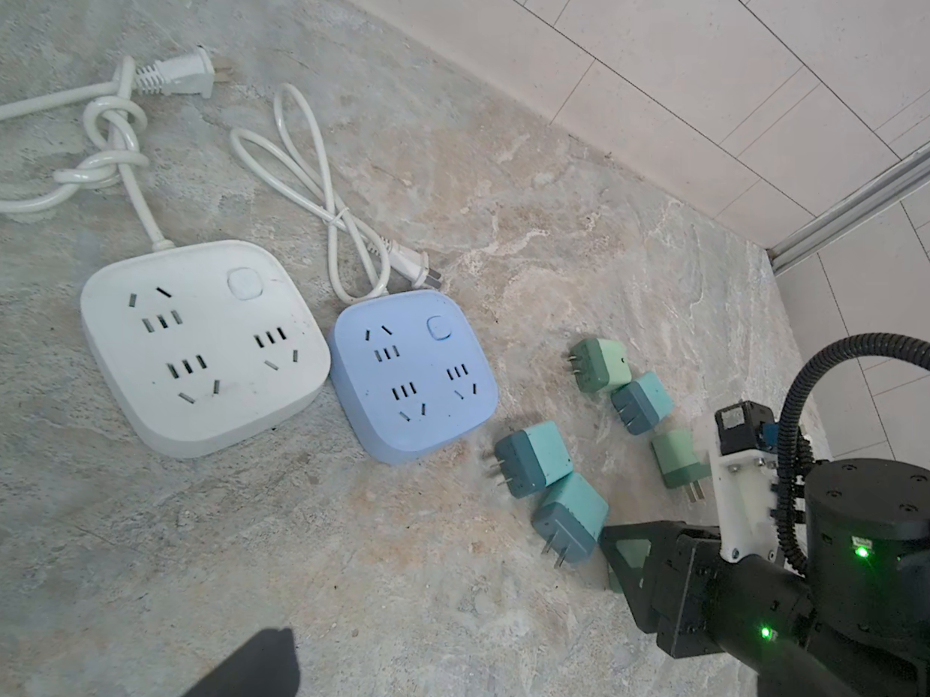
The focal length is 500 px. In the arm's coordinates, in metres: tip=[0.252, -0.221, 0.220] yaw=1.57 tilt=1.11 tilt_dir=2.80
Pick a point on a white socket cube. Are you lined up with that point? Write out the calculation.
White socket cube: pixel (203, 347)
Going straight down, the gripper lands at: (275, 681)
Error right in the picture ≈ -0.073 m
Error up in the picture ≈ 0.137 m
Picture right, in the arm's axes = (cos(yaw), sin(yaw)) = (cos(1.57), sin(1.57)) = (0.001, 1.000)
Picture up, in the arm's axes = (-sin(yaw), cos(yaw)) = (-1.000, 0.001)
Move = error right * picture right + error up * picture up = -0.073 * (0.001, 1.000) + 0.137 * (-1.000, 0.001) = (-0.137, -0.073) m
New position = tip + move = (0.252, -0.221) + (-0.137, -0.073) = (0.115, -0.294) m
Length of the move = sqrt((-0.137)^2 + (-0.073)^2) = 0.155 m
Lined up (within 0.02 m)? 0.155 >= 0.02, so no
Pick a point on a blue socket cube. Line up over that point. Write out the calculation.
Blue socket cube: pixel (413, 374)
Going straight down, the gripper lands at: (275, 681)
Error right in the picture ≈ 0.038 m
Error up in the picture ≈ 0.157 m
Picture right, in the arm's axes = (cos(yaw), sin(yaw)) = (cos(1.57), sin(1.57)) = (0.001, 1.000)
Picture up, in the arm's axes = (-sin(yaw), cos(yaw)) = (-1.000, 0.001)
Move = error right * picture right + error up * picture up = 0.038 * (0.001, 1.000) + 0.157 * (-1.000, 0.001) = (-0.157, 0.038) m
New position = tip + move = (0.252, -0.221) + (-0.157, 0.038) = (0.095, -0.183) m
Length of the move = sqrt((-0.157)^2 + 0.038^2) = 0.162 m
Already lined up (within 0.02 m)? 0.162 >= 0.02, so no
